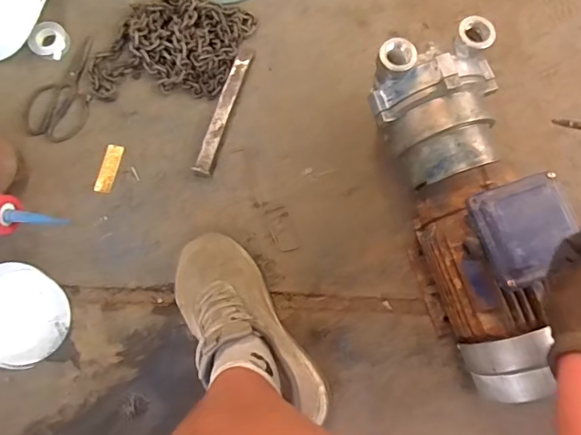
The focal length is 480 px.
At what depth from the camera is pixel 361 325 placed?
2.359ft

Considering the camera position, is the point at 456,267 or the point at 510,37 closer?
the point at 456,267

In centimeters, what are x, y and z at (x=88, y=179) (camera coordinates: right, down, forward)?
(-32.3, -6.3, 77.4)

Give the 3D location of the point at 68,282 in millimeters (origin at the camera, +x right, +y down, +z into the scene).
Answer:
(-330, 93, 736)

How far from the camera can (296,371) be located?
626mm

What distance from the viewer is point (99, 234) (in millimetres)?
747

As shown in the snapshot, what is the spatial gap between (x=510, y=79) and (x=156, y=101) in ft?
1.950

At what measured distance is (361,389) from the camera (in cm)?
70.9

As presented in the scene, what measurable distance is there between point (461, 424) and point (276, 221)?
0.387 metres

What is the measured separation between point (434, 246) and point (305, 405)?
25.6cm

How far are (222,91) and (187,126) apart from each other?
0.264 ft

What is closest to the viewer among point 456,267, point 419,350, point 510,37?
point 456,267

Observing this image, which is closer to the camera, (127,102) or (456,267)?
(456,267)

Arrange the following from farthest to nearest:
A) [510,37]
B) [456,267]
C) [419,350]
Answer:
1. [510,37]
2. [419,350]
3. [456,267]

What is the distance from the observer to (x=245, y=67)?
77.9 centimetres

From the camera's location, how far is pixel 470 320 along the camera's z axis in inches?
23.52

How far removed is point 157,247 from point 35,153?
0.818 feet

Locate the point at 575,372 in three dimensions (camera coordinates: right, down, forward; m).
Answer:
(0.208, 0.111, 0.354)

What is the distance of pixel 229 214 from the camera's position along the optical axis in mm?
757

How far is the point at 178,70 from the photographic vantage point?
2.523ft

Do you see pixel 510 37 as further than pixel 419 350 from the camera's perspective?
Yes

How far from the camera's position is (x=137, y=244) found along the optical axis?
748 millimetres

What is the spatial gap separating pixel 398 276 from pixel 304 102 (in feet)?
1.048
